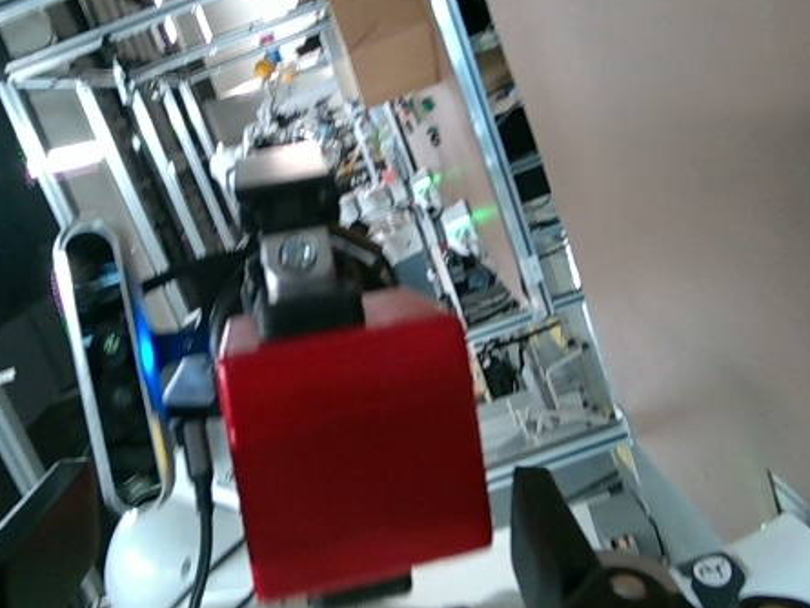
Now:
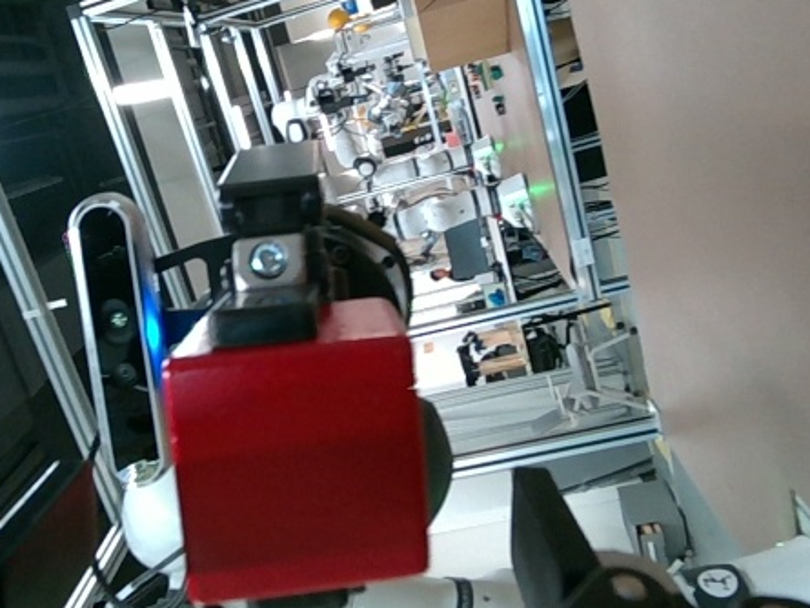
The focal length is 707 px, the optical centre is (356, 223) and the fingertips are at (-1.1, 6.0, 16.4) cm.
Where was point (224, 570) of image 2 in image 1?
[290, 559]
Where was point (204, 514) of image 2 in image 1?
[270, 494]
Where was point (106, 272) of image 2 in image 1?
[96, 298]
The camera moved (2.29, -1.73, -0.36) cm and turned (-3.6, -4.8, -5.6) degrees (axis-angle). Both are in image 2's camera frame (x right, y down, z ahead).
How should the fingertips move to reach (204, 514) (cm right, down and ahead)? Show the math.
Match in image 1: (270, 494)
Lens distortion: small
With the camera's turn undone = (270, 494) rotated by (3.6, 4.8, 5.6) degrees = (308, 436)
Disparity in x = 308 - 204 = 104 px
Pixels from centre = 308 - 356 = -48 px
Depth = (focal length · move right - pixels from centre · move ahead) / disparity = (707 · 2.29 - (-48) · (-0.36)) / 104 = (1619.03 - 17.28) / 104 = 1601.75 / 104 = 15.4 cm
Right of the camera = (x - centre x) · depth / focal length = (204 - 356) · 15.4 / 707 = -3.3 cm
Down from the camera = (y - centre y) · depth / focal length = (514 - 223) · 15.4 / 707 = 6.3 cm
From the fingertips = (right, down, depth) - fingertips = (-3.3, 6.3, 15.4) - (-1.1, 6.0, 16.4) = (-2.2, 0.3, -1.0) cm
Is that point where the fingertips would close? maybe
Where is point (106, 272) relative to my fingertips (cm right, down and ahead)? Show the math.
Match in image 1: (96, 298)
Lens distortion: small
With the camera's turn undone = (96, 298) rotated by (3.6, 4.8, 5.6) degrees = (158, 230)
Disparity in x = 158 - 106 = 52 px
Pixels from centre = 158 - 356 = -198 px
Depth = (focal length · move right - pixels from centre · move ahead) / disparity = (707 · 2.29 - (-198) · (-0.36)) / 52 = (1619.03 - 71.28) / 52 = 1547.75 / 52 = 29.8 cm
Right of the camera = (x - centre x) · depth / focal length = (106 - 356) · 29.8 / 707 = -10.5 cm
Down from the camera = (y - centre y) · depth / focal length = (272 - 223) · 29.8 / 707 = 2.1 cm
From the fingertips = (right, down, depth) - fingertips = (-10.5, 2.1, 29.8) - (-1.1, 6.0, 16.4) = (-9.4, -3.9, 13.4) cm
Is that point where the fingertips would close? no
